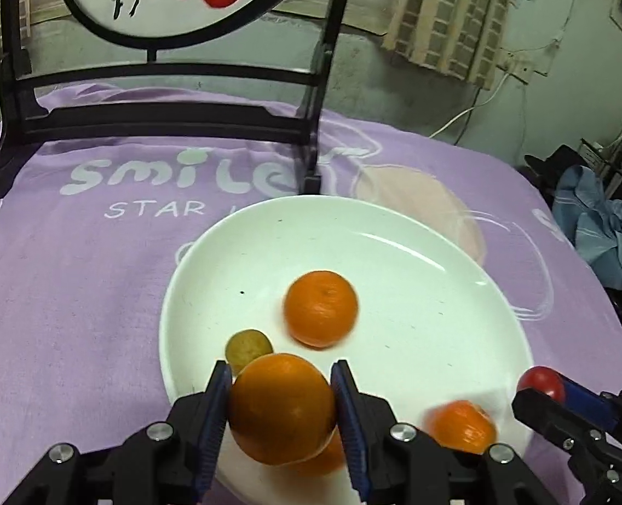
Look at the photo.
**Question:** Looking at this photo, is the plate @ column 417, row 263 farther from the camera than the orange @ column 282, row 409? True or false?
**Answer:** true

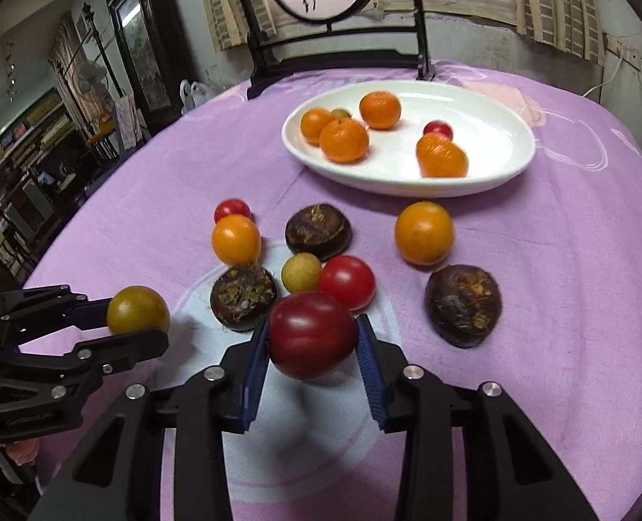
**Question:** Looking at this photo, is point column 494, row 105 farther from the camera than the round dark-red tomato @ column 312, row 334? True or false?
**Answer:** true

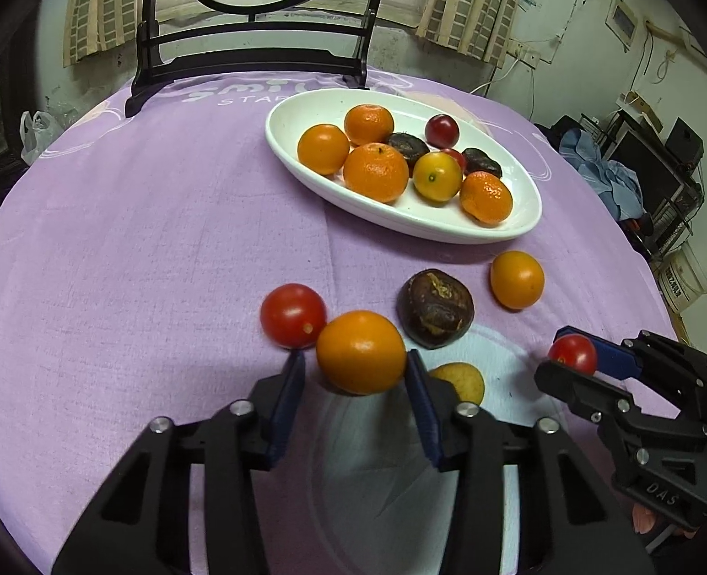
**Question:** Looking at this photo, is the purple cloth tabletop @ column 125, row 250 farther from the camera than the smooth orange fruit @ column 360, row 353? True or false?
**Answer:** true

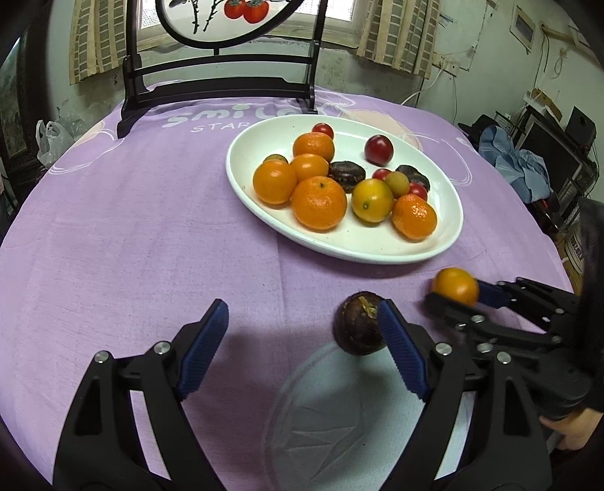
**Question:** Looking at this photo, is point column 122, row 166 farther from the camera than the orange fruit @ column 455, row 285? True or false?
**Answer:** true

